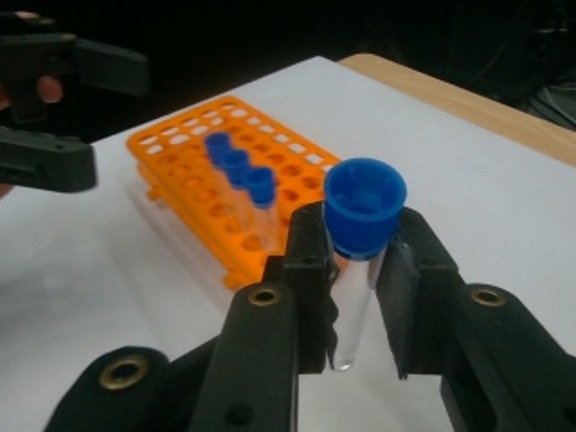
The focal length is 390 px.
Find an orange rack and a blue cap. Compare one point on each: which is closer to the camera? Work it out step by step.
Orange rack: at (164, 146), depth ≈ 35.9 cm
Blue cap: at (260, 175), depth ≈ 20.5 cm
Compare the depths: 20.5 < 35.9
Closer: blue cap
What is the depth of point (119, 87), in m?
0.24
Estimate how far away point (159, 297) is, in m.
0.29
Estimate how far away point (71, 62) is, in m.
0.23
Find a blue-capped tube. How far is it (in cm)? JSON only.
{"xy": [366, 193], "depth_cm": 7.4}
